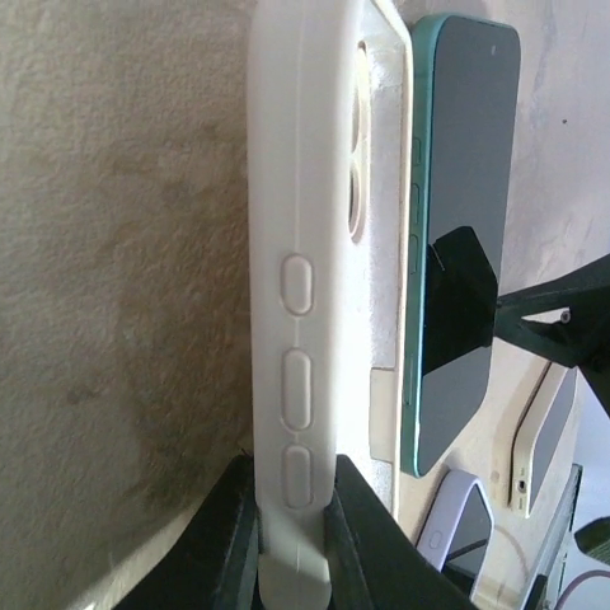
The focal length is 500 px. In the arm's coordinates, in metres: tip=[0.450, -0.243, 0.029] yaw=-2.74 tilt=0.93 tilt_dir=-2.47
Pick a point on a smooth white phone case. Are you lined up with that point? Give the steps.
Smooth white phone case: at (306, 117)
Where the gripper would land if lowered vertically: (236, 458)
Offset right in the image ≈ -0.020 m (measured in the arm's xy plane; from this camera angle, the point appears right of the landing spot)
Offset up in the image ≈ 0.063 m
Image right, in the arm's axes = (cos(yaw), sin(yaw)) = (cos(-2.74), sin(-2.74)) = (-0.920, -0.391)
Image up, in the arm's axes = (-sin(yaw), cos(yaw)) = (0.391, -0.920)
Move = offset right * image right + offset up * image up = -0.020 * (-0.920, -0.391) + 0.063 * (0.391, -0.920) = (0.043, -0.050) m
Target = tip + move = (0.450, -0.243) + (0.043, -0.050) = (0.493, -0.293) m
Distance to move = sqrt(0.043^2 + (-0.050)^2) = 0.066 m
Lined up (within 0.02 m)? 0.066 >= 0.02, so no
